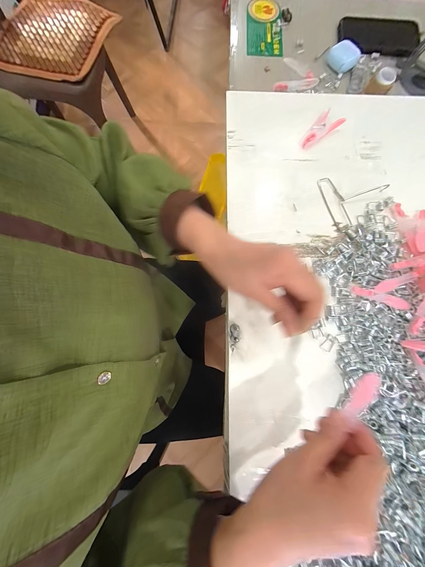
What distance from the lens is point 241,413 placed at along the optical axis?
0.855 feet

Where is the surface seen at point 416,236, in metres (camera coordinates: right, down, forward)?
(0.290, -0.067, 0.290)

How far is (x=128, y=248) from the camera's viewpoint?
22.0cm

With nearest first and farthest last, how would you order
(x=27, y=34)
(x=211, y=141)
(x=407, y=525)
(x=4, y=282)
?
1. (x=4, y=282)
2. (x=407, y=525)
3. (x=27, y=34)
4. (x=211, y=141)

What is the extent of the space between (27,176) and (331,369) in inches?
14.76

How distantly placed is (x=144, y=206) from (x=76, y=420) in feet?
0.681

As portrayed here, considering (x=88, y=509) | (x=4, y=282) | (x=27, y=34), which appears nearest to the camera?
(x=4, y=282)

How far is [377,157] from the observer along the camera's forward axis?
327 mm

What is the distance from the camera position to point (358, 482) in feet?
0.480

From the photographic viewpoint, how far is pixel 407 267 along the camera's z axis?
11.02 inches

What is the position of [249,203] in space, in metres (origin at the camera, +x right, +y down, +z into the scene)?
(0.057, -0.123, 0.312)

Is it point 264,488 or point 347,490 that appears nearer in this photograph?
point 347,490

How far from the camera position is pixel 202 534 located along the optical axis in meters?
0.185

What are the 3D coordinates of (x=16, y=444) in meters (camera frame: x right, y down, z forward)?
(-0.125, 0.103, 0.131)

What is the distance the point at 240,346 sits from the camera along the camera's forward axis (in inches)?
10.73

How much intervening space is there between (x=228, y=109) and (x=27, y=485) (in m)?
0.487

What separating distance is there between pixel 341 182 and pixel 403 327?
22.6cm

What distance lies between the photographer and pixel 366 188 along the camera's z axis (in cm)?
31.5

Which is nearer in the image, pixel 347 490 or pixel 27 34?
pixel 347 490

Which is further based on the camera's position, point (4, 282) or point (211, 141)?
point (211, 141)

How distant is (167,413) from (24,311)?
0.381 metres

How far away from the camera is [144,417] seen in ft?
0.735

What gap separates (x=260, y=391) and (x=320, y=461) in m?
0.103
